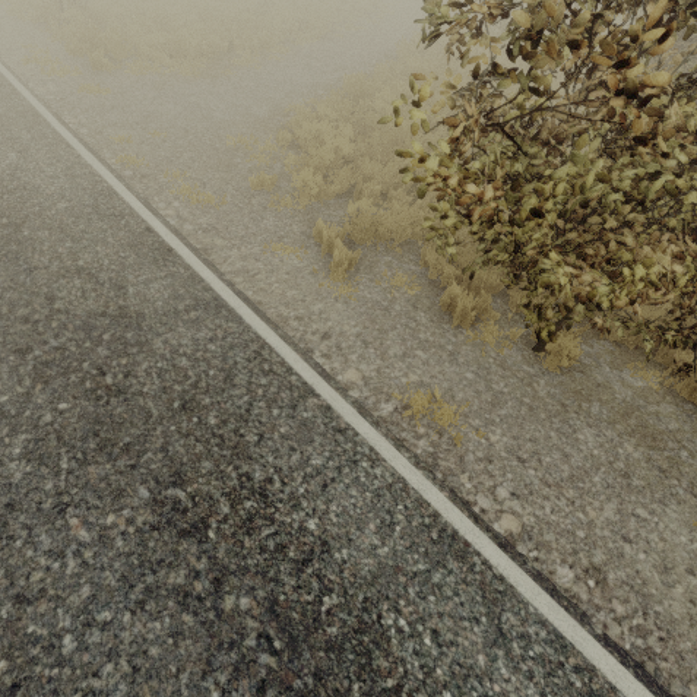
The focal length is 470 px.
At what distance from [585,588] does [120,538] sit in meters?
3.63

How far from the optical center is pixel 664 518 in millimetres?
4712

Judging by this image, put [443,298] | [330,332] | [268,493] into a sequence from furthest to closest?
[443,298]
[330,332]
[268,493]

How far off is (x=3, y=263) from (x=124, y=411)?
2791mm

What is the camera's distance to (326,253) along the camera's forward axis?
669cm

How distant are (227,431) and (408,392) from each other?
2003mm

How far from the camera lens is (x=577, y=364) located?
5.93 metres

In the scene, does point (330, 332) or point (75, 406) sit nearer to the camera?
point (75, 406)

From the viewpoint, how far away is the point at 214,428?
166 inches

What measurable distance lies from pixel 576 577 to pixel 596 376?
2.51 m

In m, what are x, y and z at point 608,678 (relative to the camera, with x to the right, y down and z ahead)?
(1.73, 2.21, 3.58)

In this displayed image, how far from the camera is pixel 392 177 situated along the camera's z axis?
828 cm

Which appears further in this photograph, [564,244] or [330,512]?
[564,244]

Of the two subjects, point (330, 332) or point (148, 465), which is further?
point (330, 332)

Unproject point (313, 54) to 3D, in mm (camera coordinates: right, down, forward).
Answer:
(-1163, -9498, 14262)

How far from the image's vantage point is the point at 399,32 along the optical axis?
17720 millimetres

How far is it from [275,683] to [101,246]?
5097 mm

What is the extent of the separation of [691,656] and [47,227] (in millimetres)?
7798

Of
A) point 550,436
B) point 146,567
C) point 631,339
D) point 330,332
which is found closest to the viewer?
point 146,567

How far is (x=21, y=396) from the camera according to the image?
4018mm

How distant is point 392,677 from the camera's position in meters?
3.26

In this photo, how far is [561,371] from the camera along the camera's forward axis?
19.0 ft

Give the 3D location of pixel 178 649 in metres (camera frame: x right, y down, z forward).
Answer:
(-1.10, 1.91, 3.08)
